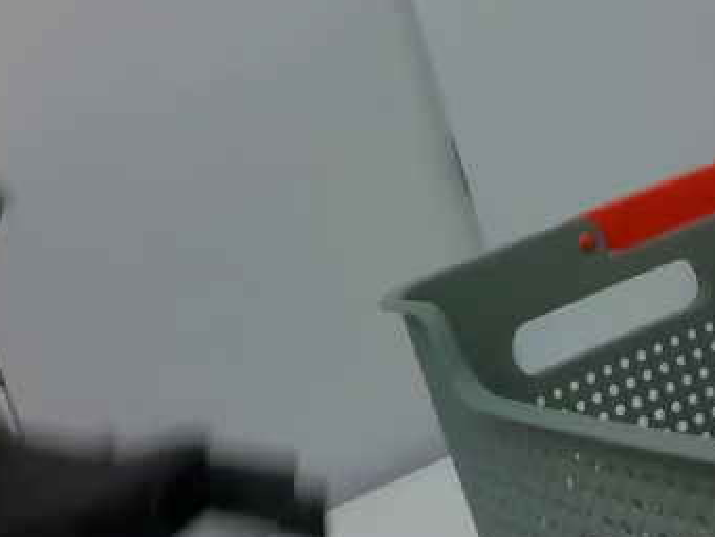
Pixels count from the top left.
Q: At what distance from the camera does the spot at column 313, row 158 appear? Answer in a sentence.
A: The spot at column 313, row 158 lies at roughly 0.950 meters from the camera.
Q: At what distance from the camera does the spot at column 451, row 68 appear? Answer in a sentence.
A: The spot at column 451, row 68 lies at roughly 0.945 meters from the camera.
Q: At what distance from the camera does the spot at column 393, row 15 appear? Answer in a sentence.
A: The spot at column 393, row 15 lies at roughly 0.963 meters from the camera.
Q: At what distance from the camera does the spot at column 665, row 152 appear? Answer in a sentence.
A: The spot at column 665, row 152 lies at roughly 0.767 meters from the camera.
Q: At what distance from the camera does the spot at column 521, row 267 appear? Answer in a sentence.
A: The spot at column 521, row 267 lies at roughly 0.595 meters from the camera.
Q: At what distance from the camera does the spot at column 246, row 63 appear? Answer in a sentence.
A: The spot at column 246, row 63 lies at roughly 0.932 meters from the camera.
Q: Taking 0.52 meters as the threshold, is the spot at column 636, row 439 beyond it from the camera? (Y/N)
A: N
